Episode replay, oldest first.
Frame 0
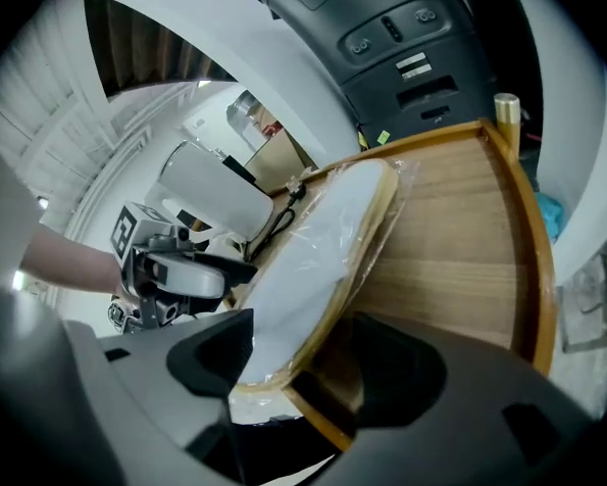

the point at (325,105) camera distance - 578 mm.
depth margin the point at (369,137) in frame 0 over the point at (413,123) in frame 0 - 167 mm.
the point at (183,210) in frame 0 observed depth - 449 mm.
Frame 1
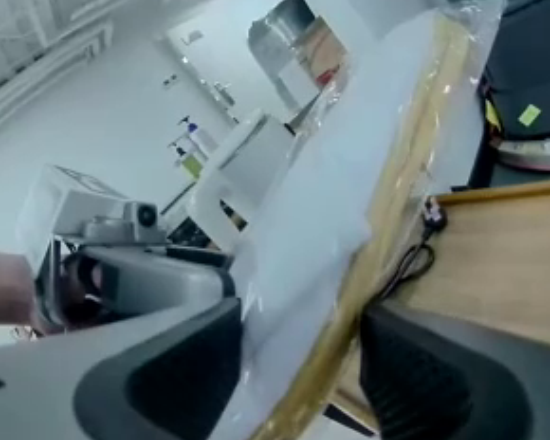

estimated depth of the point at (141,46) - 2828 mm.
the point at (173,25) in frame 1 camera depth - 2951 mm.
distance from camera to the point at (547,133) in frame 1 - 515 mm.
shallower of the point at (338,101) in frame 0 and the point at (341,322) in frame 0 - The point at (341,322) in frame 0.
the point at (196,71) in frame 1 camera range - 3090 mm.
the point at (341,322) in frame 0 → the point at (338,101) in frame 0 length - 973 mm.
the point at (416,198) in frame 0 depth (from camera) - 122 mm.
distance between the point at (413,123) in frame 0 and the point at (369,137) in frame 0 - 199 mm.
